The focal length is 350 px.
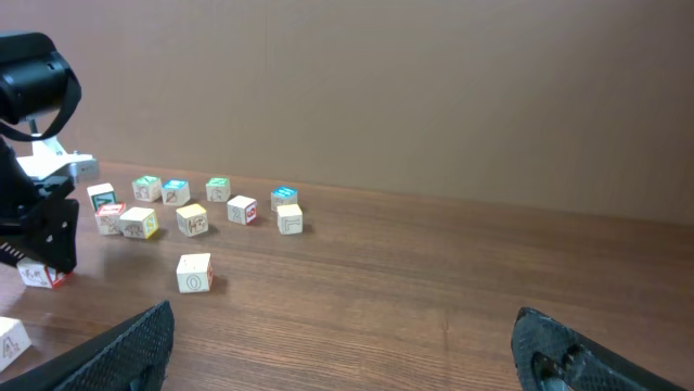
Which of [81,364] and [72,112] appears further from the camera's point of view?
[72,112]

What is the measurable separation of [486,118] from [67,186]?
0.56 m

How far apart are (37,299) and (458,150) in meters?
0.58

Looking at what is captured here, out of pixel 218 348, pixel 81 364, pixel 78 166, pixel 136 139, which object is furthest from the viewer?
pixel 136 139

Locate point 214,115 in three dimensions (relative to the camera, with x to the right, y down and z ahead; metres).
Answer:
(-0.231, -0.141, 0.627)

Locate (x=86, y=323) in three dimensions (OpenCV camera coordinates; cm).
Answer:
(-24.0, 12.0, 32.5)

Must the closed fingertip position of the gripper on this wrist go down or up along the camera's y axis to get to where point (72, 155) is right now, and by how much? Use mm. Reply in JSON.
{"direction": "up", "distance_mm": 77}

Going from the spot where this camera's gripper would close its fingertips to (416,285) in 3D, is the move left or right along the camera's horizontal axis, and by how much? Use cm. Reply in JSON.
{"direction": "right", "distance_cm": 8.4}

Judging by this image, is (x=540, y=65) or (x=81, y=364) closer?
(x=81, y=364)

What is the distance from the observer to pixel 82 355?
2.55 inches

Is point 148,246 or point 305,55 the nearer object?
point 148,246

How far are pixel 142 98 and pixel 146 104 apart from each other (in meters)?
0.01

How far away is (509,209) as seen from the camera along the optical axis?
597mm

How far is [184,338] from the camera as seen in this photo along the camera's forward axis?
31.7cm

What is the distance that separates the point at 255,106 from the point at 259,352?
426 mm

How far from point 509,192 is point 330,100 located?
0.35m

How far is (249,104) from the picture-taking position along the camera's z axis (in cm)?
60.9

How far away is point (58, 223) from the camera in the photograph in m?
0.34

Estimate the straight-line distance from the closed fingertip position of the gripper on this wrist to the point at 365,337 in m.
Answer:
0.26

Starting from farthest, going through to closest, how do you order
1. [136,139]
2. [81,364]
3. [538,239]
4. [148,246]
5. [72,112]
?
[136,139] > [538,239] > [148,246] > [72,112] > [81,364]

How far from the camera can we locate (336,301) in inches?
14.63

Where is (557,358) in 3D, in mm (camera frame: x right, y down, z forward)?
(47, 36, 76)

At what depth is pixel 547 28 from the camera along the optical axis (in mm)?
499

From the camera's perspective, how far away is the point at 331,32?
1.779 ft

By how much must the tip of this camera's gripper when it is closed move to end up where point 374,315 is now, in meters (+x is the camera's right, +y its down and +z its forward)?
(0.031, 0.087, 0.260)

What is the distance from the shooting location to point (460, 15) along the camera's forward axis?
0.51 meters

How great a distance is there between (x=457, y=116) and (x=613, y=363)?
0.54 metres
